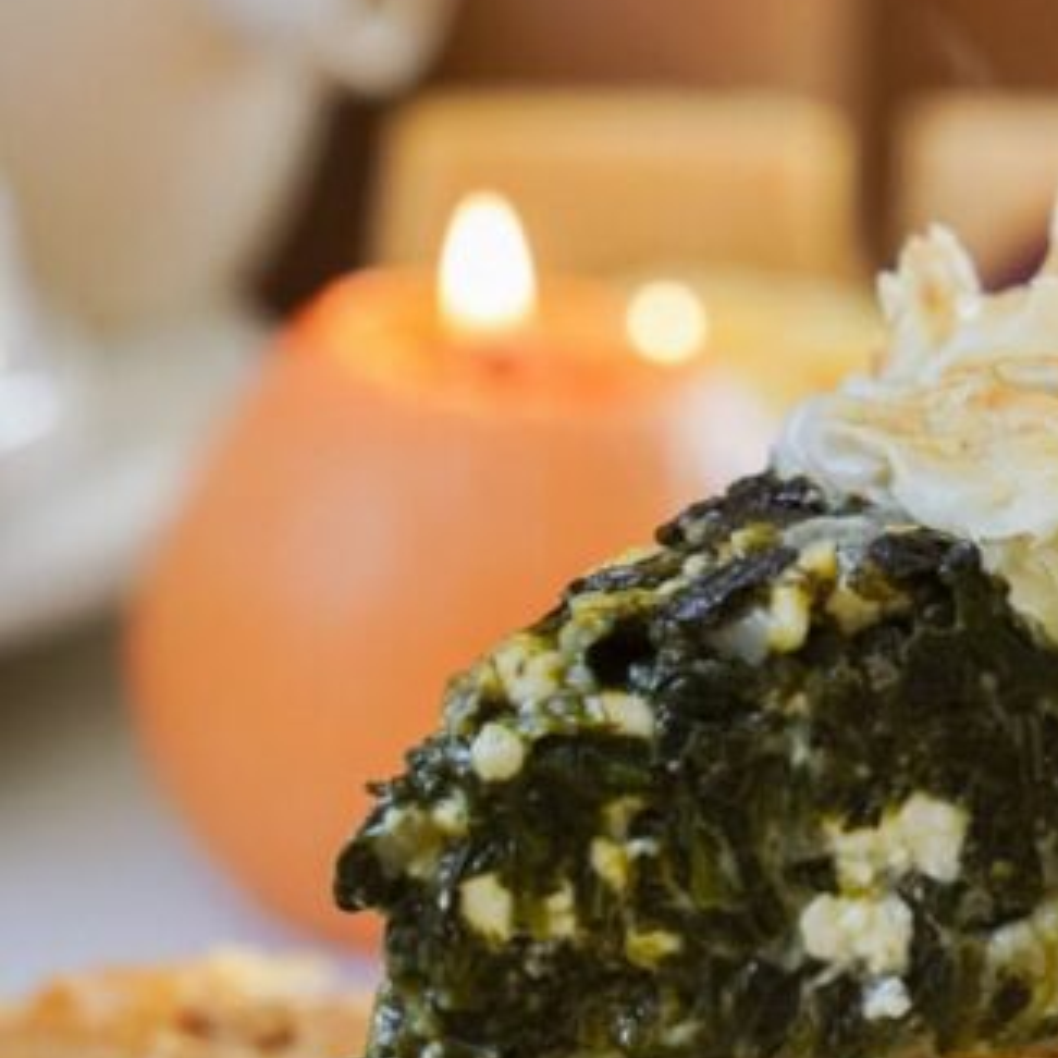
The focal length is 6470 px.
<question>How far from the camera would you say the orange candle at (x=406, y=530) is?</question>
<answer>The camera sees the orange candle at (x=406, y=530) at a depth of 27 in.</answer>
